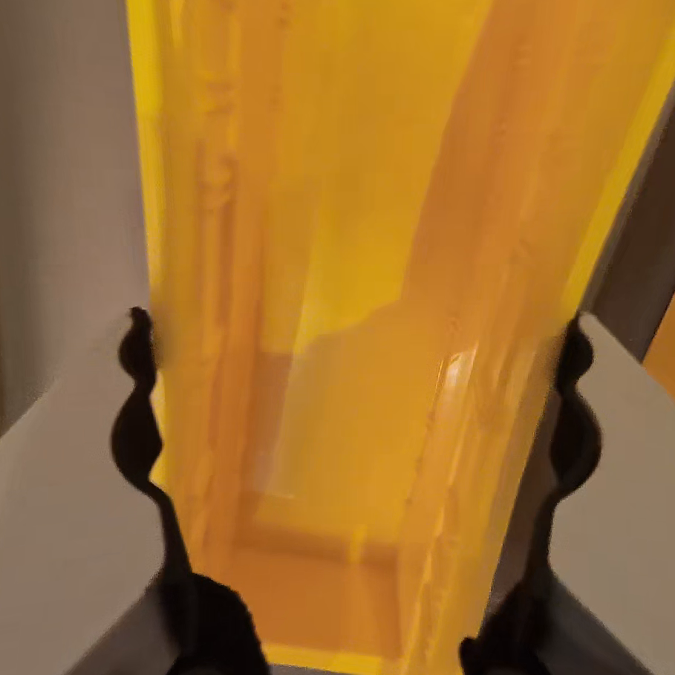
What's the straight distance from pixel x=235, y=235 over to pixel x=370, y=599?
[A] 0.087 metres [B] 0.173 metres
B
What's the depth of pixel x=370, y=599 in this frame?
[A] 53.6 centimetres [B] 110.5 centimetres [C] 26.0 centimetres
C
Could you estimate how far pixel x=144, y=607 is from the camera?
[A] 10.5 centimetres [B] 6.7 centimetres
B
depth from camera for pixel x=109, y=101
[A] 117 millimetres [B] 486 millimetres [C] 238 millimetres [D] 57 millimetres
C
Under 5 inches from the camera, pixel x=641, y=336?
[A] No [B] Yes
A
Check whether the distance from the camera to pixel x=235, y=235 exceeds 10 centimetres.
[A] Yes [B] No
A
